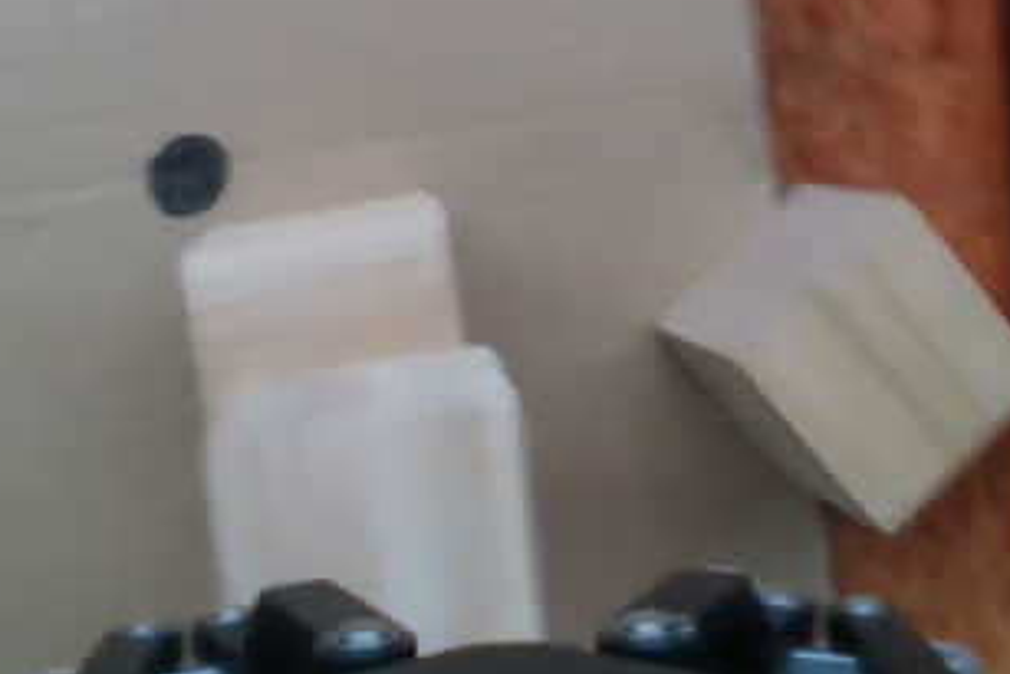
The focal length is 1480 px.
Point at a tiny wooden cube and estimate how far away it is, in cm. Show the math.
Location: (863, 360)
Endpoints: (755, 238), (965, 465)
Span in pixels = √((965 - 755)² + (465 - 238)²) = 309 px
Actual span ≈ 7.8 cm
Depth = focal length × actual span / span in pixels = 1480 × 7.8 / 309 = 37.4 cm
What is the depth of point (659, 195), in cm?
40.8
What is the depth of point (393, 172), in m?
0.398
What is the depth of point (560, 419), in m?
0.409
